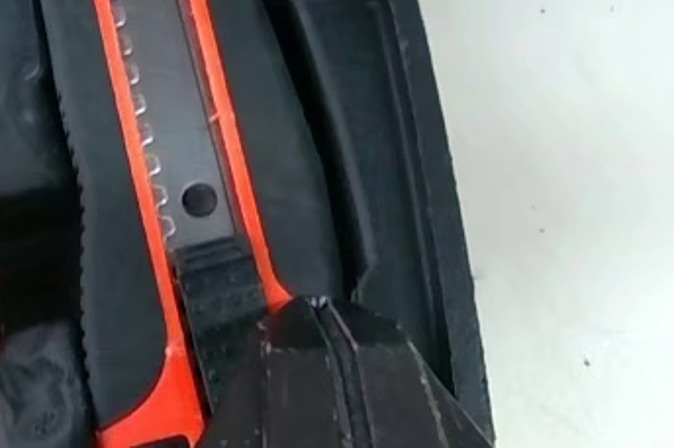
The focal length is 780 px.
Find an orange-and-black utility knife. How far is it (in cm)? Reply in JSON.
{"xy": [185, 268], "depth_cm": 10.7}
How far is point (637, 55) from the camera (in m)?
0.131
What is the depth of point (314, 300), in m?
0.104
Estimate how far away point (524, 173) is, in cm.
13.0
